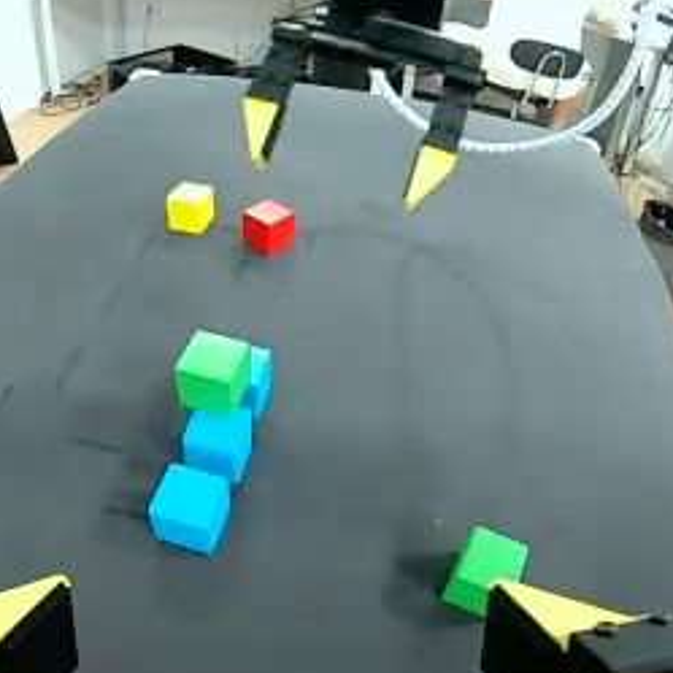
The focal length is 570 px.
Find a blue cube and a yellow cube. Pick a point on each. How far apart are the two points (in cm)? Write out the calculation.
Blue cube: at (193, 501), depth ≈ 26.3 cm
Yellow cube: at (193, 198), depth ≈ 44.6 cm
Gap in the image plane ≈ 20.7 cm
Depth gap = 44.6 - 26.3 = 18.3 cm
Straight-line distance = √(gap in the image plane² + depth gap²) = √(20.7² + 18.3²) = 27.6 cm
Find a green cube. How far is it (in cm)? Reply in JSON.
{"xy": [495, 558], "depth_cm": 24.5}
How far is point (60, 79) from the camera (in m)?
2.686
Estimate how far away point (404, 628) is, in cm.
25.1
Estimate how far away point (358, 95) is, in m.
0.716
